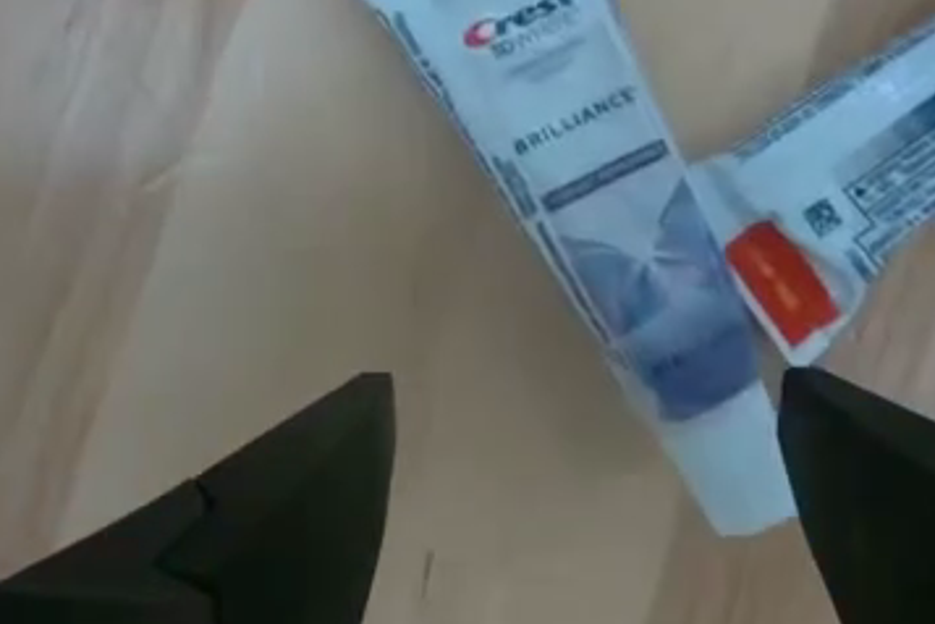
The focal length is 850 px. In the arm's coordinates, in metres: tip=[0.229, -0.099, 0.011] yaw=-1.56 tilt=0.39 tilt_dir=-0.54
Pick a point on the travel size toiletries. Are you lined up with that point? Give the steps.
Travel size toiletries: pixel (580, 192)
Spot straight below the gripper: (544, 354)
Gap right in the picture ≈ 0.001 m
Gap up in the picture ≈ 0.026 m
Picture right, in the arm's axes = (cos(yaw), sin(yaw)) = (cos(-1.56), sin(-1.56)) = (0.011, -1.000)
Picture up, in the arm's axes = (-sin(yaw), cos(yaw)) = (1.000, 0.011)
Move = gap right · picture right + gap up · picture up = 0.001 · (0.011, -1.000) + 0.026 · (1.000, 0.011) = (0.026, -0.001) m
Goal = tip + move = (0.229, -0.099) + (0.026, -0.001) = (0.255, -0.100) m
Length of the move = √(0.026² + (-0.001)²) = 0.026 m
Lined up (within 0.02 m)? 0.026 ≥ 0.02, so no
